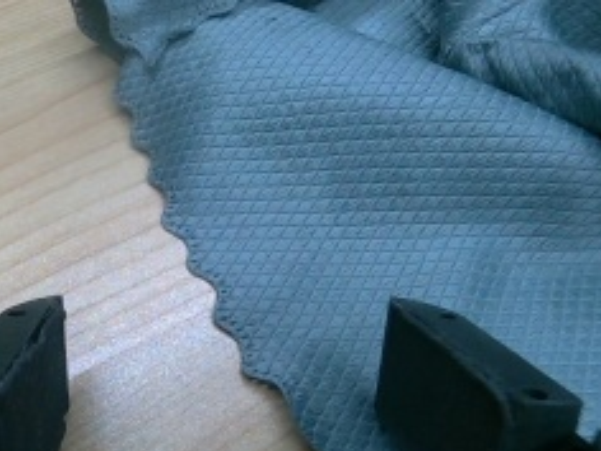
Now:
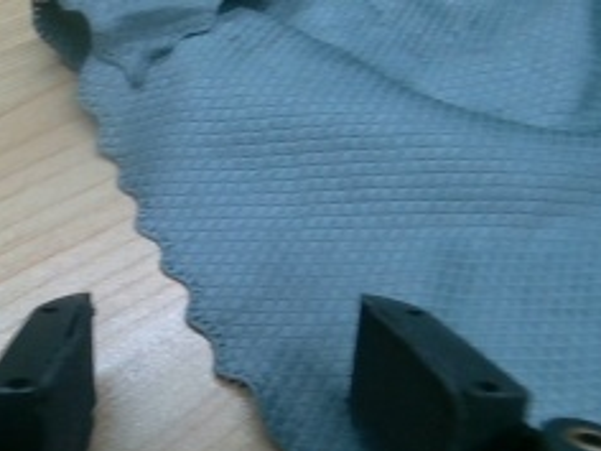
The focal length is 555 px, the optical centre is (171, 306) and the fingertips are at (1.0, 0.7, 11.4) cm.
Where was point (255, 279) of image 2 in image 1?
[283, 279]
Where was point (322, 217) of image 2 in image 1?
[354, 213]
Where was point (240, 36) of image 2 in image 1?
[277, 17]
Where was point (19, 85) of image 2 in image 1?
[68, 76]
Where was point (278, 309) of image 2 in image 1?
[307, 311]
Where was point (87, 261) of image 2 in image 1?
[139, 256]
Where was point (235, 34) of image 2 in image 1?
[272, 15]
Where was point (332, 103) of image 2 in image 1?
[373, 83]
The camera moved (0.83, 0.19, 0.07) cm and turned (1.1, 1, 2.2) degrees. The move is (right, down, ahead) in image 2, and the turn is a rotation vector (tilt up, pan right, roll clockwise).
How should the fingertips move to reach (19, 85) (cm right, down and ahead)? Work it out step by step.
Same point in image 1: (68, 76)
Lens distortion: small
With the camera's turn undone = (68, 76) rotated by (-1.1, -1, -2.2) degrees = (50, 92)
Parallax in x = 50 - 19 = 31 px
Pixels from centre = 50 - 171 = -121 px
Depth = (focal length * move right - pixels from centre * move ahead) / parallax = (555 * 0.83 - (-121) * 0.07) / 31 = (460.65 - (-8.47)) / 31 = 469.12 / 31 = 15.1 cm
Right of the camera = (x - centre x) * depth / focal length = (19 - 171) * 15.1 / 555 = -4.1 cm
Down from the camera = (y - centre y) * depth / focal length = (85 - 306) * 15.1 / 555 = -6.0 cm
Offset = (right, down, depth) - fingertips = (-4.1, -6.0, 15.1) - (1.0, 0.7, 11.4) = (-5.1, -6.7, 3.7) cm
Between the fingers? no
